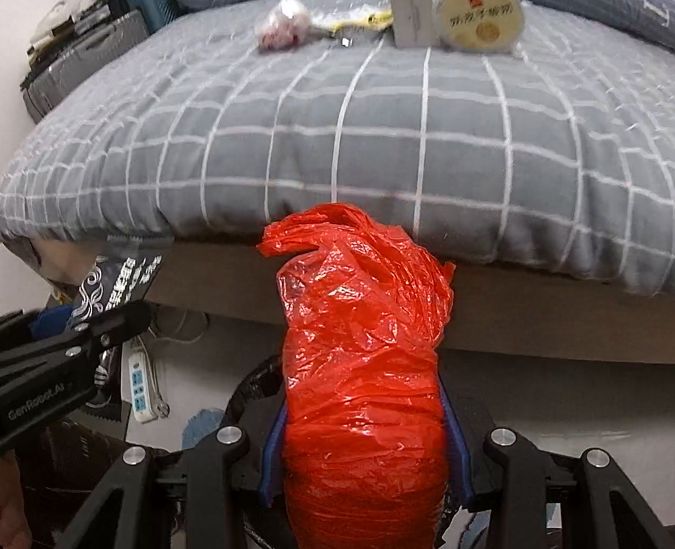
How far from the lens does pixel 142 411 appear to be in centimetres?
61.0

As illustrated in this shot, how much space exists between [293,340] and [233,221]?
0.443ft

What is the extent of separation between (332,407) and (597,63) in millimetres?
457

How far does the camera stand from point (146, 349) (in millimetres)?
720

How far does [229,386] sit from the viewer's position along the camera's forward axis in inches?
25.20

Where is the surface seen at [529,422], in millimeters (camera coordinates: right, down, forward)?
(349, 271, 487)

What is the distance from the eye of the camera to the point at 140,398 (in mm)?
628

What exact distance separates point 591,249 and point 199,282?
1.232 feet

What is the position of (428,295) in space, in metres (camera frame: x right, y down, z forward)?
(0.034, 0.008, 0.122)

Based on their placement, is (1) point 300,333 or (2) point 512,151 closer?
(1) point 300,333

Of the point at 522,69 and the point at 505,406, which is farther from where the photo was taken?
the point at 505,406

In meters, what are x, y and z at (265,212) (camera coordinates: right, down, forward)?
(-0.047, -0.040, 0.206)

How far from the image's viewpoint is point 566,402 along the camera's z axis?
0.488 m

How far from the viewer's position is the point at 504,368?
554mm

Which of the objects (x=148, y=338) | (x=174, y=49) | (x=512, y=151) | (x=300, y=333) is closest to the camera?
(x=300, y=333)

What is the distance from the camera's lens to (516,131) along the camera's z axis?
0.516ft

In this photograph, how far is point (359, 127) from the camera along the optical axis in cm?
18.0

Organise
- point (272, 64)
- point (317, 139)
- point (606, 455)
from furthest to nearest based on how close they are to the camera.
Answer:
point (272, 64), point (317, 139), point (606, 455)

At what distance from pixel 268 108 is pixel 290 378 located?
0.600 ft

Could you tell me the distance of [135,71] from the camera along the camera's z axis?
1.334 ft

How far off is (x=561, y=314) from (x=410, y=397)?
0.245m

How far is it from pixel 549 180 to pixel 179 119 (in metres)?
0.265

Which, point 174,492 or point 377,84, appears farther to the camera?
point 377,84
